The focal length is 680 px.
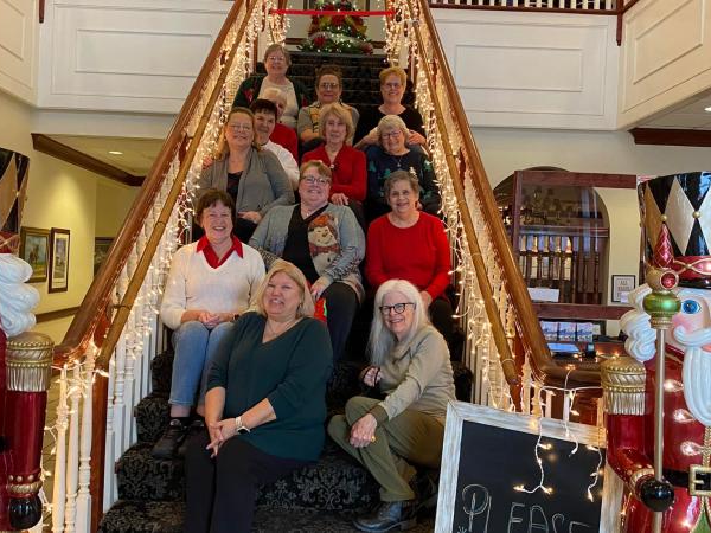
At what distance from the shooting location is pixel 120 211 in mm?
11813

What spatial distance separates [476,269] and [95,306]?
1540 mm

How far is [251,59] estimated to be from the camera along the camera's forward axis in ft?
19.9

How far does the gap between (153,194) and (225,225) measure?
34 cm

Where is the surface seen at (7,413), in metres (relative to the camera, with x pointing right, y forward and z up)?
(-0.84, 1.61, -0.36)

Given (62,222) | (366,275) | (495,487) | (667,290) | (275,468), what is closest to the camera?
(667,290)

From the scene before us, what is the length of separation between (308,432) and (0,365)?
1105 mm

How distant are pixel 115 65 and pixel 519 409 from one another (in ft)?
17.2

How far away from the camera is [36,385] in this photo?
62.9 inches

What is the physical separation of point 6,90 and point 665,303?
5757 mm

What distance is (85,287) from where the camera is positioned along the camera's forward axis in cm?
919

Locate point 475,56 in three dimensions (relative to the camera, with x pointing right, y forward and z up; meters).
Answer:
(1.12, 6.38, 1.96)

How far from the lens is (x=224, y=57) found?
15.4 feet

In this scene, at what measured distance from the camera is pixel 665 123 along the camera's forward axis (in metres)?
6.25

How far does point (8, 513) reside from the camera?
1564mm

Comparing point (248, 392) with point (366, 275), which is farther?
point (366, 275)

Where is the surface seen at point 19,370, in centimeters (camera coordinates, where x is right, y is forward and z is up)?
(-80, 159, -25)

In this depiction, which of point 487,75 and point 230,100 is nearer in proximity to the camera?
point 230,100

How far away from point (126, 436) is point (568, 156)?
201 inches

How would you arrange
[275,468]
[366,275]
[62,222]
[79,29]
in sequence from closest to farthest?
[275,468] < [366,275] < [79,29] < [62,222]

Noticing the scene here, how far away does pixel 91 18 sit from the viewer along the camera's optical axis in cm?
613

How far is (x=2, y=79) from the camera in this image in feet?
18.2

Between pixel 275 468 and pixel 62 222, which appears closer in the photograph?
pixel 275 468
